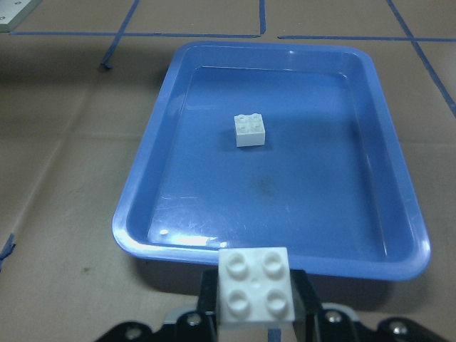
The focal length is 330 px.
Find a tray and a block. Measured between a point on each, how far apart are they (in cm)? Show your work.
Tray: at (325, 192), depth ≈ 33.4 cm
Block: at (251, 133), depth ≈ 36.3 cm
Gap across the image ≈ 9.7 cm
Depth gap = 36.3 − 33.4 = 2.9 cm
Distance = √(gap across the image² + depth gap²) = √(9.7² + 2.9²) = 10.1 cm
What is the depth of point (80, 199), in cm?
33.3
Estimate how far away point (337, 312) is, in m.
0.111
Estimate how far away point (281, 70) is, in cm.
47.3
